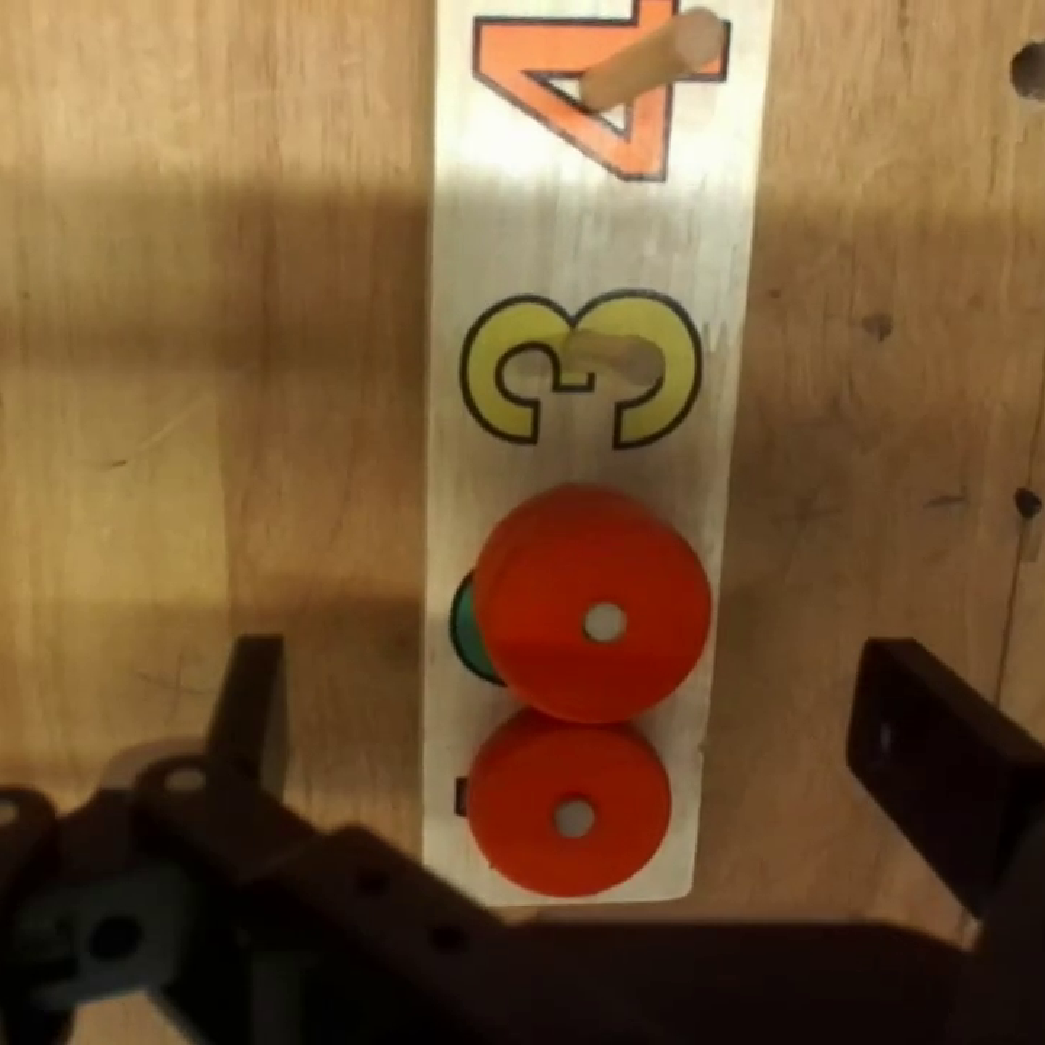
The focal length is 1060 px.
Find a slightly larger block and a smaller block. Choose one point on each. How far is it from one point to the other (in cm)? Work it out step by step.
Slightly larger block: at (558, 581), depth ≈ 16.8 cm
Smaller block: at (549, 855), depth ≈ 19.2 cm
Difference across the image ≈ 5.1 cm
Depth difference = 19.2 - 16.8 = 2.4 cm
Total distance = √(difference across the image² + depth difference²) = √(5.1² + 2.4²) = 5.6 cm
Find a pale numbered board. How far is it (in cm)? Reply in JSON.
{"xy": [588, 238], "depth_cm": 17.6}
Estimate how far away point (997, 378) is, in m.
0.197
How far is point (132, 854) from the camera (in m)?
0.110
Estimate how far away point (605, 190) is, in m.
0.174
